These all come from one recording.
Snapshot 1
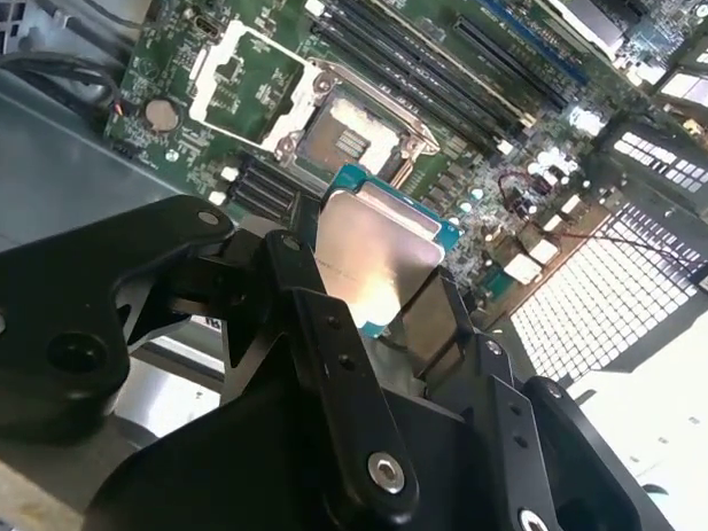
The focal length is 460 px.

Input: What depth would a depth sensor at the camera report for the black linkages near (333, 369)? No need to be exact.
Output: It's 7 centimetres away.
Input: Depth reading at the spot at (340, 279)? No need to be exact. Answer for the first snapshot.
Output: 15 centimetres.
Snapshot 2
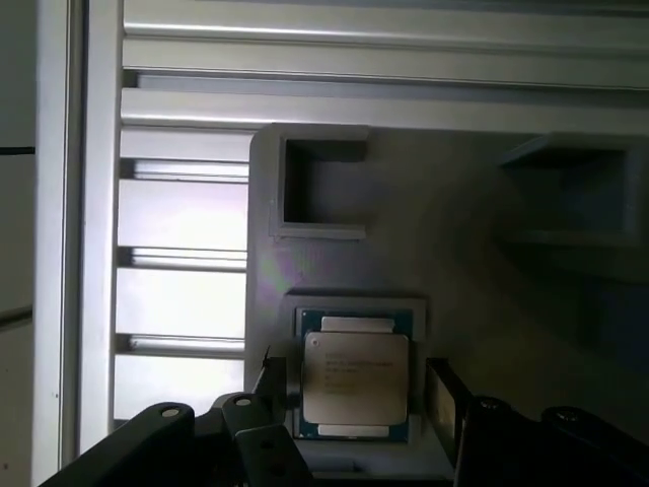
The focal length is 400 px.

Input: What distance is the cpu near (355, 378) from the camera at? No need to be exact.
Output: Somewhere near 16 centimetres.
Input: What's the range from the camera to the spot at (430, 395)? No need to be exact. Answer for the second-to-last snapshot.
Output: It's about 12 centimetres away.
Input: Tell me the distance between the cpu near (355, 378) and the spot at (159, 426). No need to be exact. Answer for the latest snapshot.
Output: Roughly 9 centimetres.
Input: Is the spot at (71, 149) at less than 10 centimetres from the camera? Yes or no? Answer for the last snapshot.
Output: no
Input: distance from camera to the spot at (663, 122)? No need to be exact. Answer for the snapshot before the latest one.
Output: Depth: 25 centimetres.
